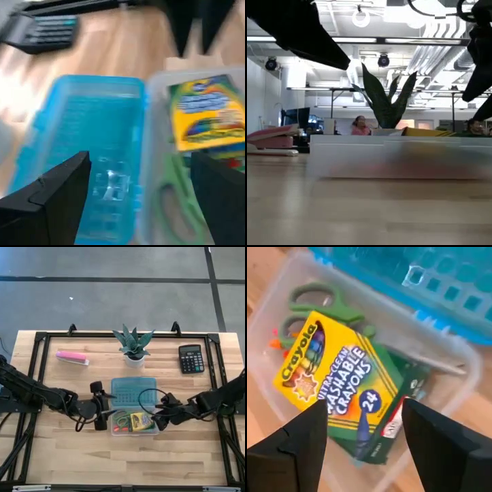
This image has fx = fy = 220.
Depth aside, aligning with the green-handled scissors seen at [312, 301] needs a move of 4.9 cm to the left and 4.1 cm up.
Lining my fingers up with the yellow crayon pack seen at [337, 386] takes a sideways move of 1.8 cm to the left.
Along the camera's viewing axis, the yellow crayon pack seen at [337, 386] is 16.3 cm out.
